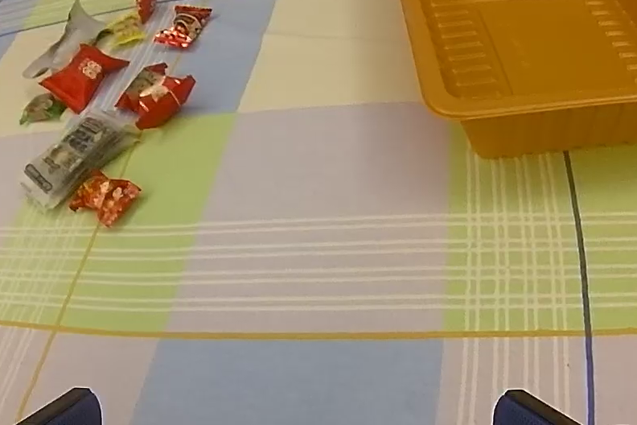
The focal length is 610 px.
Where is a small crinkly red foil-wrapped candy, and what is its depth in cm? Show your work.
Pixel: (162, 98)
Edge pixels: (135, 123), (188, 76)
Apparent span = √((188 − 135)² + (123 − 76)²) = 71 px
Real span ≈ 5.0 cm
Depth = focal length × real span / apparent span = 610 × 5.0 / 71 = 43.0 cm
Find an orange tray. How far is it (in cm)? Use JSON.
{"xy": [556, 29], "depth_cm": 40.7}
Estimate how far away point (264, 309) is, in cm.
31.8
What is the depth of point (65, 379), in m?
0.315
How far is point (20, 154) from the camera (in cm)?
44.6
